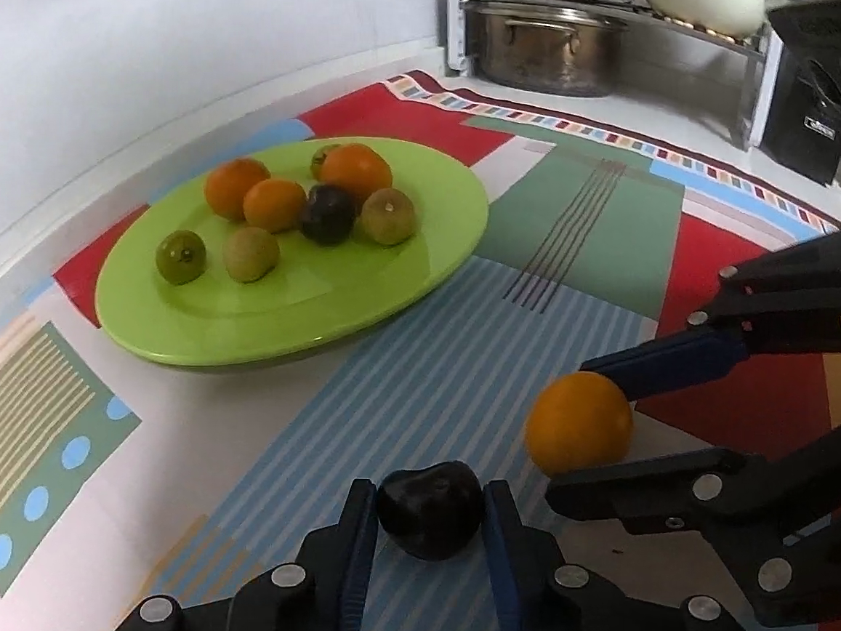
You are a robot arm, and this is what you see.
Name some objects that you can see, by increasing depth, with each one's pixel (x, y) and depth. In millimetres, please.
1. green round fruit: [249, 253], 191 mm
2. green oval plate: [315, 296], 192 mm
3. green round fruit: [181, 258], 193 mm
4. stainless steel pot: [569, 51], 394 mm

